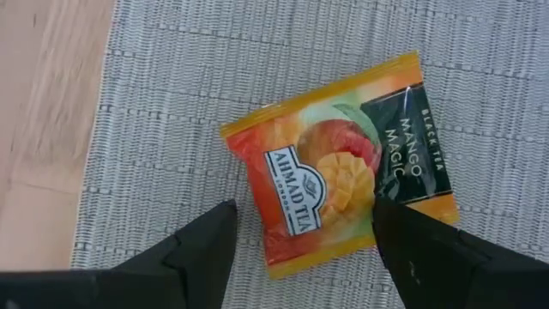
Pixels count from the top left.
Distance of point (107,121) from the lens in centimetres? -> About 10.8 cm
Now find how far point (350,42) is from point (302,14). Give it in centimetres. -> About 2.2 cm
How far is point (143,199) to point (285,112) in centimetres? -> About 6.4 cm
